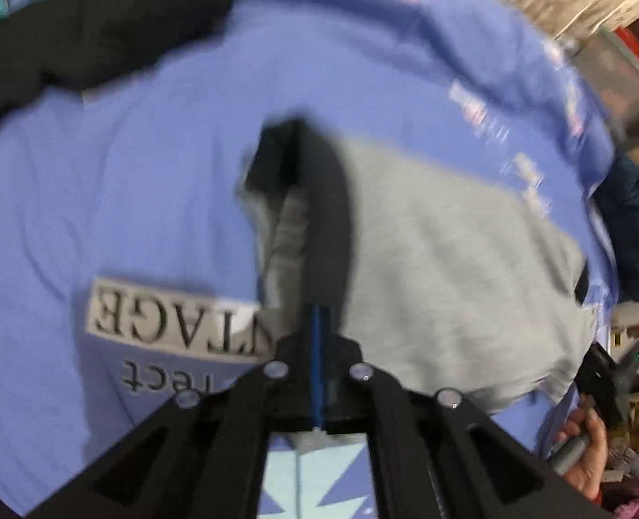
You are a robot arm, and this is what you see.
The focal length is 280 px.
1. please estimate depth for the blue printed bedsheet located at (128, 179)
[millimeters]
~153 mm
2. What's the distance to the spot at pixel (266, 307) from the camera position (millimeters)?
~165 mm
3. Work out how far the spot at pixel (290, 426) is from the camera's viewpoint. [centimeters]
~6.8 cm
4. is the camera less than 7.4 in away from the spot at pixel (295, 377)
Yes
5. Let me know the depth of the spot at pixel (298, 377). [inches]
~3.1 in
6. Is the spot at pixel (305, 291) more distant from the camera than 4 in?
Yes
